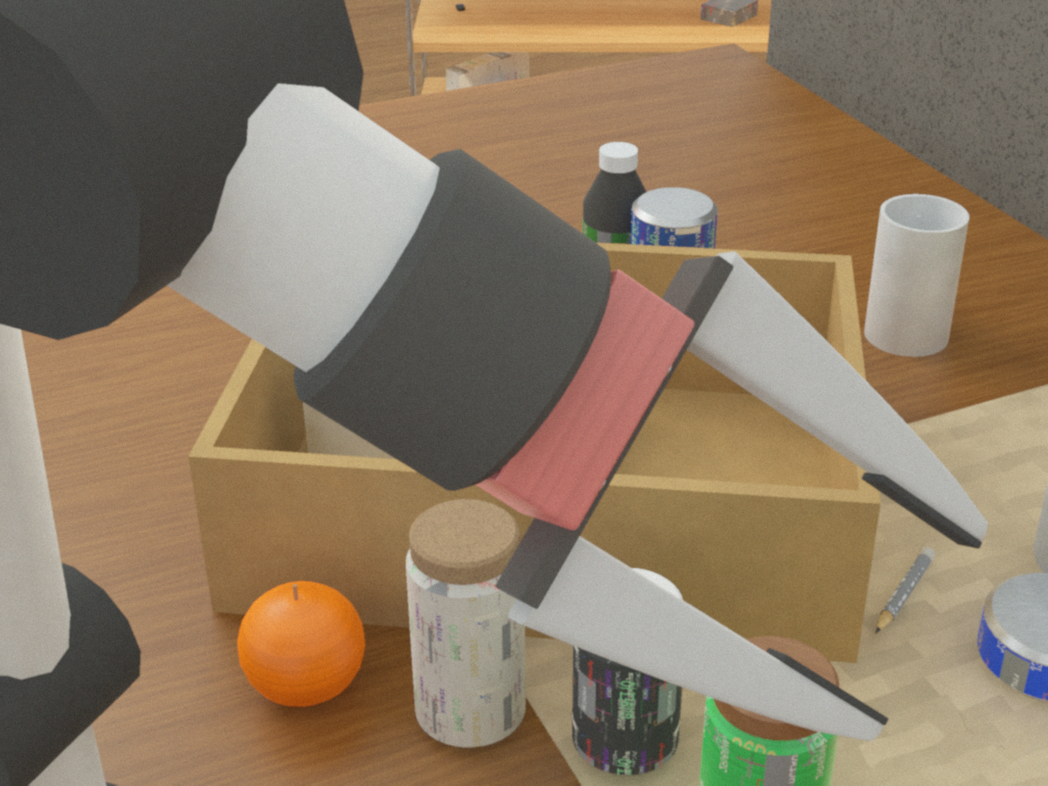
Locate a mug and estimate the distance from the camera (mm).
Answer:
(915, 274), 1167 mm

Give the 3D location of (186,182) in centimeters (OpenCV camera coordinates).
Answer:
(-7.2, -4.5, 32.2)

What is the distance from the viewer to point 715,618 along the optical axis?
90.3cm

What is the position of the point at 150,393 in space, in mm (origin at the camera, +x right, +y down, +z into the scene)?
(-289, 0, 1168)

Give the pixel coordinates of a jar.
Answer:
[465, 623]

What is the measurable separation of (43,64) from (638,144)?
1292 mm

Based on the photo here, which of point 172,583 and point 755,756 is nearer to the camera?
point 755,756

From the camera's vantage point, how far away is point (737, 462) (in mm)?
1079

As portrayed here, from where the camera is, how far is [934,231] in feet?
3.761

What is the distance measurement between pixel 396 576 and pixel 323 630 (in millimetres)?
80

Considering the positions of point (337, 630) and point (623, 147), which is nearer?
point (337, 630)

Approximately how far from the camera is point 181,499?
105.3 cm

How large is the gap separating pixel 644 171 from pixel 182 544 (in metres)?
0.687

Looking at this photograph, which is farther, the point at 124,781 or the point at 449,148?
the point at 449,148

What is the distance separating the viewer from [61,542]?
1013mm

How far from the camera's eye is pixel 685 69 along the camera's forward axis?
68.59 inches

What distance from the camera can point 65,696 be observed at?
2.177 ft

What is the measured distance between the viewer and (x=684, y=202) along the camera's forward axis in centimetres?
116.7

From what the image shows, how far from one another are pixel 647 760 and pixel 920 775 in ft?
0.500
